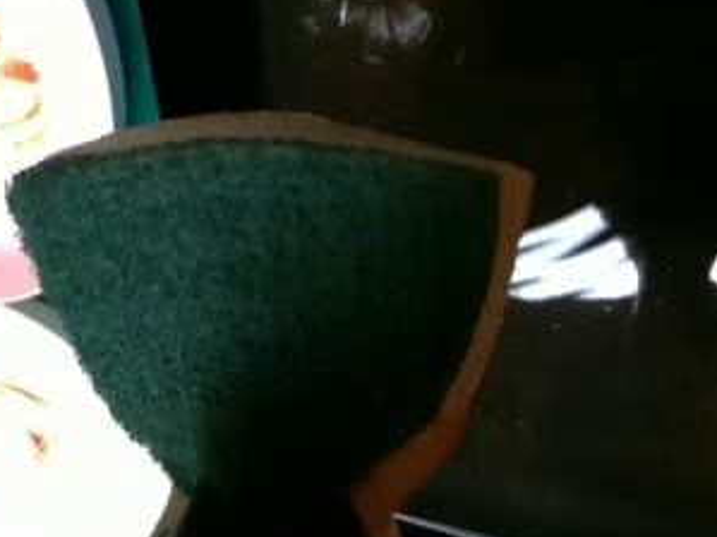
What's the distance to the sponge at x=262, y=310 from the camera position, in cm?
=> Around 7.8 centimeters.
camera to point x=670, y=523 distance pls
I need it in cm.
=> Around 24.6 centimeters.
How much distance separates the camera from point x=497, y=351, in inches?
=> Around 9.1 inches.
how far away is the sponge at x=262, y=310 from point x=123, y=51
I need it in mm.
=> Around 157 millimeters.
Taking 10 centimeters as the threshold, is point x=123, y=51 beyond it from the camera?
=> Yes.
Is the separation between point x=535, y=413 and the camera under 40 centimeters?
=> Yes.
